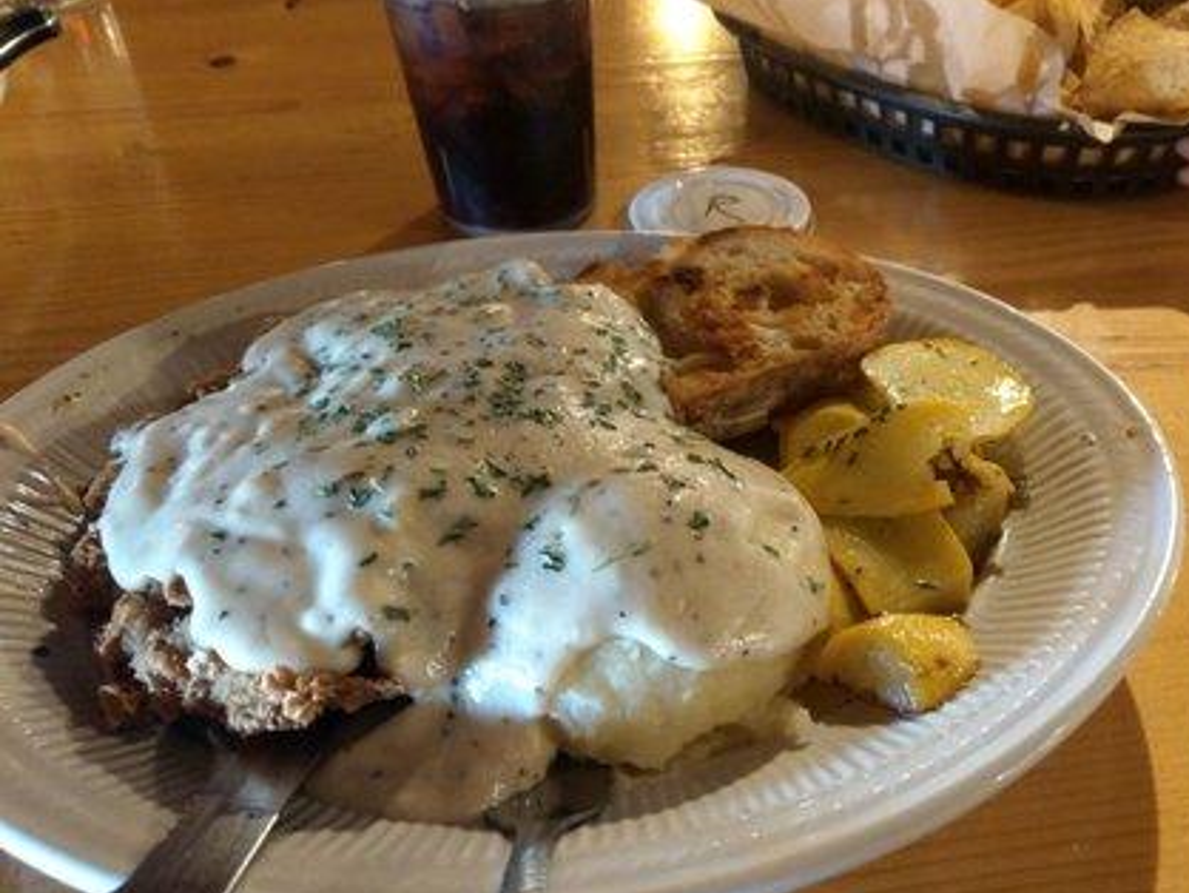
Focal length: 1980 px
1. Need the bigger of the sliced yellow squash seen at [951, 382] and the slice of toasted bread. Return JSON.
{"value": "slice of toasted bread"}
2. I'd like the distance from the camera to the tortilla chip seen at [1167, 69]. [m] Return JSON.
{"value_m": 0.777}
